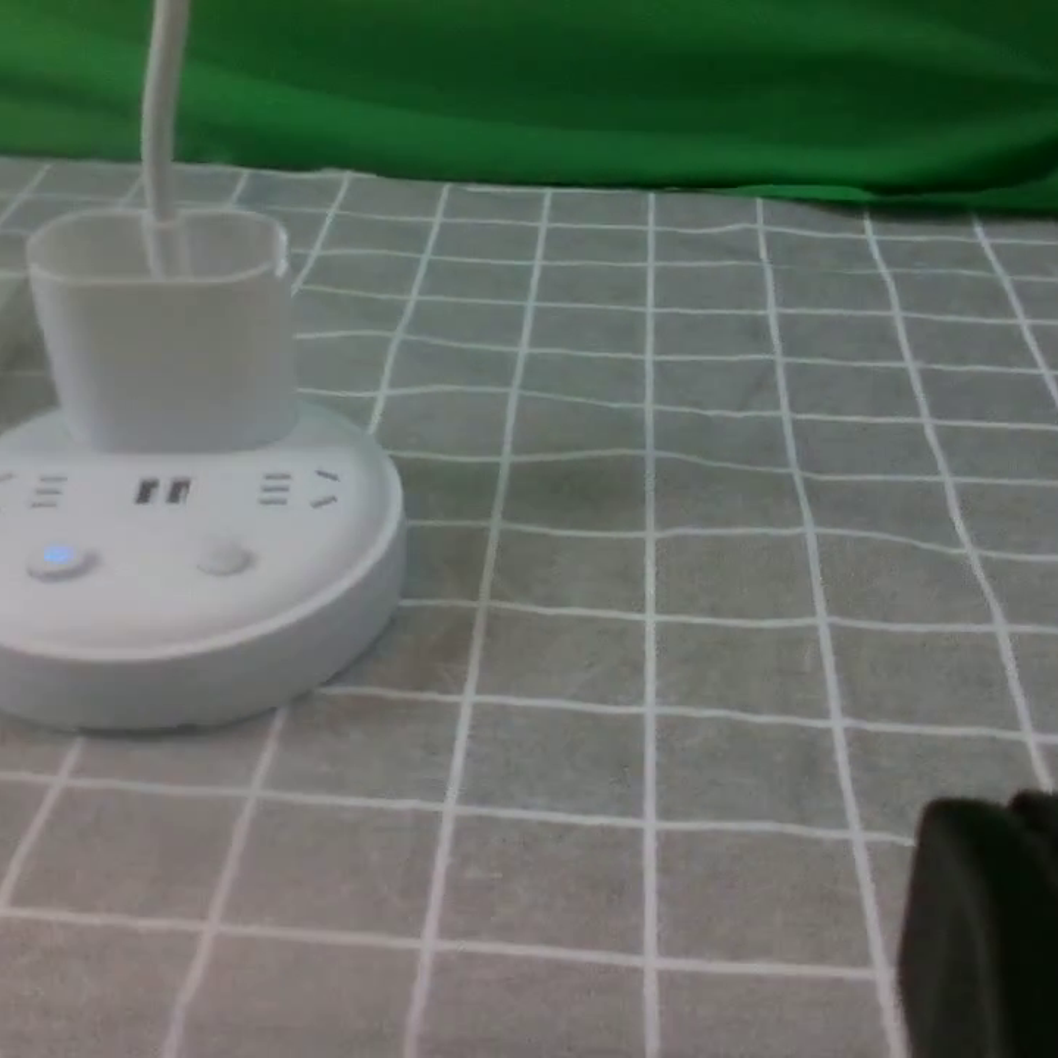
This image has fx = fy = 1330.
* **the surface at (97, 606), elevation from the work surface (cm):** 2.9
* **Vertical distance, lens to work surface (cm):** 24.5
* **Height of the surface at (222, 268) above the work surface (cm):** 7.9
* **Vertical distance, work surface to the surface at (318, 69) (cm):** 4.2
